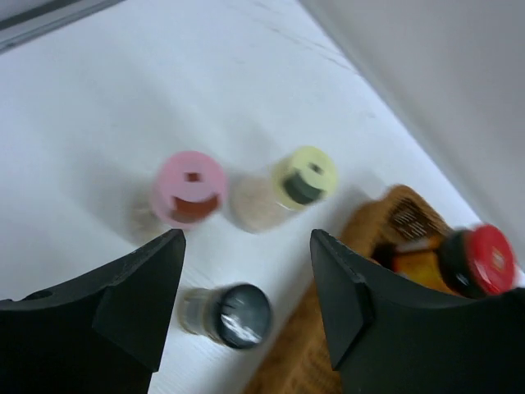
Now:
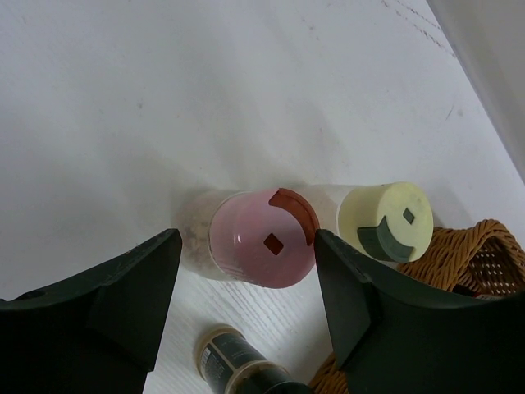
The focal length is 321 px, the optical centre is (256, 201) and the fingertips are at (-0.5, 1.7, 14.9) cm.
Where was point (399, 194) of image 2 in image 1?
[305, 154]
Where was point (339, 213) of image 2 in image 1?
[271, 179]
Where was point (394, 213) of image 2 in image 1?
[303, 166]
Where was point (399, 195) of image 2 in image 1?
[305, 155]
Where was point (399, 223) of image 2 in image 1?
[309, 173]
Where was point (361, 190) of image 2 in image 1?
[282, 159]
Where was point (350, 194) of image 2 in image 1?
[276, 164]
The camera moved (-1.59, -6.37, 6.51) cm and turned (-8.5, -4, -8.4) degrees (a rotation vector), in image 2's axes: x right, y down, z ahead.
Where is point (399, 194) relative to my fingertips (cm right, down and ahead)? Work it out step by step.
Match in image 1: (305, 154)
Lens distortion: small
Corrected for the turn = (305, 154) rotated by (8.5, 4, 8.4) degrees = (340, 113)
Disparity in y = 113 - 194 = -81 px
Pixels from centre = 113 - 201 = -88 px
Depth = (focal length · move down - pixels from centre · move ahead) / disparity = (321 · (-6.37) - (-88) · 6.51) / (-81) = (-2044.77 - (-572.88)) / (-81) = -1471.89 / (-81) = 18.2 cm
Right of the camera = (x - centre x) · depth / focal length = (399 - 256) · 18.2 / 321 = 8.1 cm
Down from the camera = (y - centre y) · depth / focal length = (194 - 201) · 18.2 / 321 = -0.4 cm
From the fingertips = (right, down, depth) - fingertips = (8.1, -0.4, 18.2) - (-0.5, 1.7, 14.9) = (8.6, -2.1, 3.3) cm
Between the fingers? no
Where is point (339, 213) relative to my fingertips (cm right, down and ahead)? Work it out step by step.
Match in image 1: (271, 179)
Lens distortion: small
Corrected for the turn = (271, 179) rotated by (8.5, 4, 8.4) degrees = (301, 134)
Disparity in y = 134 - 213 = -79 px
Pixels from centre = 134 - 201 = -67 px
Depth = (focal length · move down - pixels from centre · move ahead) / disparity = (321 · (-6.37) - (-67) · 6.51) / (-79) = (-2044.77 - (-436.17)) / (-79) = -1608.6 / (-79) = 20.4 cm
Right of the camera = (x - centre x) · depth / focal length = (339 - 256) · 20.4 / 321 = 5.3 cm
Down from the camera = (y - centre y) · depth / focal length = (213 - 201) · 20.4 / 321 = 0.8 cm
From the fingertips = (right, down, depth) - fingertips = (5.3, 0.8, 20.4) - (-0.5, 1.7, 14.9) = (5.8, -0.9, 5.5) cm
Between the fingers? no
